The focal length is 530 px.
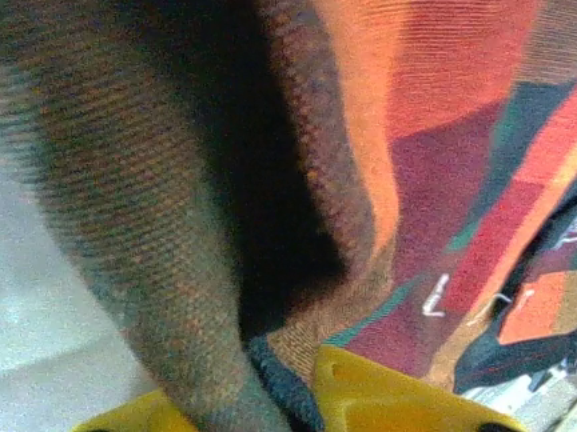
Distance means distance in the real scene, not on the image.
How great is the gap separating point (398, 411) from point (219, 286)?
0.03 meters

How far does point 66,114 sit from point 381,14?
0.04 metres

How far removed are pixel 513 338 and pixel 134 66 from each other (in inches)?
8.71

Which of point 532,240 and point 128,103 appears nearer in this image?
point 128,103

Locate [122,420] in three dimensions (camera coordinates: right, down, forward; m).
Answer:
(-0.021, 0.026, 0.068)

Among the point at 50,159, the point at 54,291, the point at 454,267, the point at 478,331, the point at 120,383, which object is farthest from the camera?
the point at 478,331

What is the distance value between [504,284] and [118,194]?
0.592ft

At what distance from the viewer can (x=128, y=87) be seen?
4.8 cm

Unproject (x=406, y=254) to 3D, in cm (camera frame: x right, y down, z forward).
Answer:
(2.5, 0.8, 11.4)

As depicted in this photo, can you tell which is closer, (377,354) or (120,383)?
(120,383)

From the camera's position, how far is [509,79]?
9.5cm

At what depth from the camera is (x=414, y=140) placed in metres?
0.09

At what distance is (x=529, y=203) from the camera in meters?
0.16

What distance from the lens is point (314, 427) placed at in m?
0.07

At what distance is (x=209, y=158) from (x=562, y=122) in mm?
115

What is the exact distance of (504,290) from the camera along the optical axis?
0.21 metres

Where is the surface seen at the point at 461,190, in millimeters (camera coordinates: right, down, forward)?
(36, -5, 109)

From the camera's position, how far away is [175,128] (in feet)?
0.17

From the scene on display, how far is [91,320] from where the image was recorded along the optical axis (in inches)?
3.34

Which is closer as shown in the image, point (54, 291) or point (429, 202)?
point (54, 291)

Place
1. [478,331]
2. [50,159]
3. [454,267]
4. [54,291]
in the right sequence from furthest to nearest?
1. [478,331]
2. [454,267]
3. [54,291]
4. [50,159]

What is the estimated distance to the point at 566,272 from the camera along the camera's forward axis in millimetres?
216

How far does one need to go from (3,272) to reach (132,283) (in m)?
0.03
